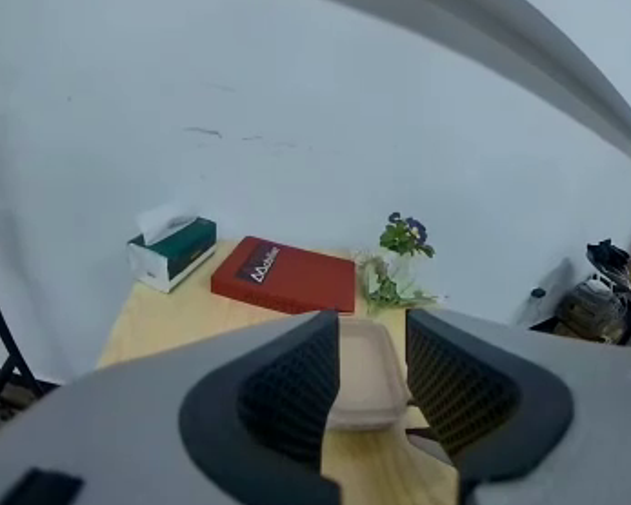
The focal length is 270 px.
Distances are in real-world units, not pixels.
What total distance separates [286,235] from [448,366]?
61.9 cm

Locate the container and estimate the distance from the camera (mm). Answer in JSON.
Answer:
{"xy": [368, 382], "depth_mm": 366}

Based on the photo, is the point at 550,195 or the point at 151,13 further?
the point at 550,195

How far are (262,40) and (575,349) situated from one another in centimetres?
62.3

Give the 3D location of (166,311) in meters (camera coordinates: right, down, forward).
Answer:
(-0.231, 0.098, 0.425)

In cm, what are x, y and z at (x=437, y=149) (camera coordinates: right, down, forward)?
(32.9, -27.1, 65.6)

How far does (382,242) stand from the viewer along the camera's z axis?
597 mm

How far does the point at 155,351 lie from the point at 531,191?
1.198 m

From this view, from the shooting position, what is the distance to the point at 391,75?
1.732 feet

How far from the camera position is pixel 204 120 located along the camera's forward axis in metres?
0.512

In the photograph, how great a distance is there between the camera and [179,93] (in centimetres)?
47.3

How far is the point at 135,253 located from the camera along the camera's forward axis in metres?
0.433

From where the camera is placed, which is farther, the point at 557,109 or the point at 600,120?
the point at 600,120

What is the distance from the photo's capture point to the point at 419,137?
625 millimetres

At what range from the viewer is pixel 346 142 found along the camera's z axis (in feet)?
1.958

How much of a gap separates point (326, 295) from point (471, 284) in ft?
2.551

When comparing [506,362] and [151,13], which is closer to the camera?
[506,362]

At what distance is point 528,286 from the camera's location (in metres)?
1.172
